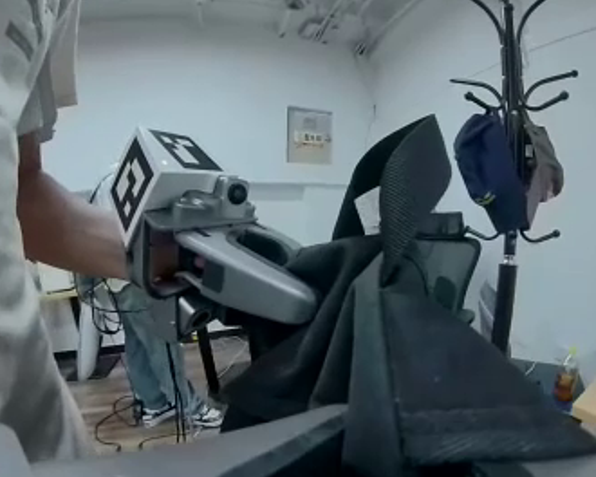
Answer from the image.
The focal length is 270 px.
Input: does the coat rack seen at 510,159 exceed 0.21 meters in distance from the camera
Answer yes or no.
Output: Yes.
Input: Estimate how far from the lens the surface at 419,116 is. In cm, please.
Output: 204.8 centimeters.
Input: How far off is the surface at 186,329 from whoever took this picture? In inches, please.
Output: 8.3 inches.
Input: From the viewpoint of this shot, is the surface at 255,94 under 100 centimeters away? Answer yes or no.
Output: No.
